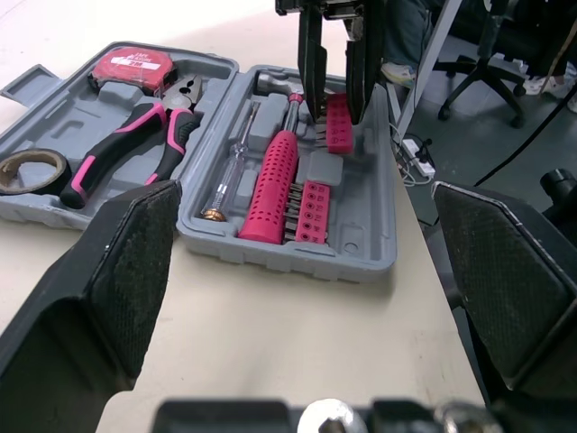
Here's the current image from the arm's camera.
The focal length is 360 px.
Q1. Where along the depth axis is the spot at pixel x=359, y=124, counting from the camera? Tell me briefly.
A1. Around 10.8 in.

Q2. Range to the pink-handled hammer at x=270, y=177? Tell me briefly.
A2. 8.7 in, roughly.

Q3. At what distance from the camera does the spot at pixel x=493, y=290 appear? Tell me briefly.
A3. Around 2.8 in.

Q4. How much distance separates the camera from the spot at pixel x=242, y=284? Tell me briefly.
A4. About 7.8 in.

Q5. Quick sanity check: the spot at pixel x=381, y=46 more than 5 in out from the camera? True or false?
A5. True

